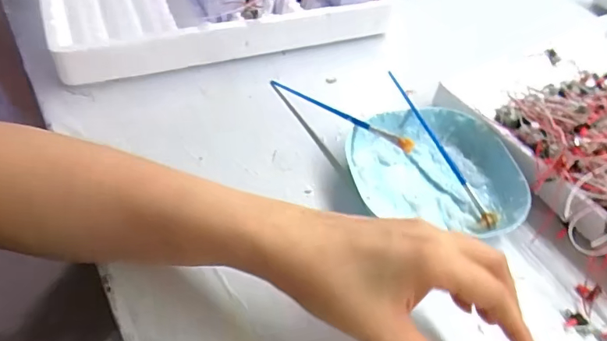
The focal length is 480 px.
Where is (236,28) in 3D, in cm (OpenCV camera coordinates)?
(-6.3, -13.5, 45.2)

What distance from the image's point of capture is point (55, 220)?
0.280 m

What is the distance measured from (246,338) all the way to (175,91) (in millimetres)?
245

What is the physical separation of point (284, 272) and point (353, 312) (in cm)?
4.0

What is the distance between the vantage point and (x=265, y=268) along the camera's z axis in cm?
25.3

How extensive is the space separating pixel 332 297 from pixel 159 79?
0.986 ft

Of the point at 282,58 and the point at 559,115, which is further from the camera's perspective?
the point at 282,58

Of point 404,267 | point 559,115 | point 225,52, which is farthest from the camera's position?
point 225,52

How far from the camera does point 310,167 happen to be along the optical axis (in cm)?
39.9

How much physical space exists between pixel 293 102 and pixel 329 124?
0.143ft

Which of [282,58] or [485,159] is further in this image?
[282,58]

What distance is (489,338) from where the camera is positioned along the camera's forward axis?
0.315m

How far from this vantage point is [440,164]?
40.8 cm

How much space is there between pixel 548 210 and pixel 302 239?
21.8cm

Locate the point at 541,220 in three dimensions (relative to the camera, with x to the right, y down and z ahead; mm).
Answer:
(183, 39, 367)

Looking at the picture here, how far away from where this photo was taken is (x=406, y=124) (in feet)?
1.383

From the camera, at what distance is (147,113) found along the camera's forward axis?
431mm

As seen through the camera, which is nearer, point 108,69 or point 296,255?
point 296,255

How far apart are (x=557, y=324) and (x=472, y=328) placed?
0.205 feet

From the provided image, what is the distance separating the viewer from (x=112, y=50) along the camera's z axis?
1.355 ft

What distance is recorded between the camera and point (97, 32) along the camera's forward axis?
0.434 m

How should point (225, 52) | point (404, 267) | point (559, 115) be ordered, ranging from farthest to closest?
point (225, 52)
point (559, 115)
point (404, 267)

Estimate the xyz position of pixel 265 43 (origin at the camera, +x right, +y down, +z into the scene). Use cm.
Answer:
(-3.8, -12.8, 47.8)
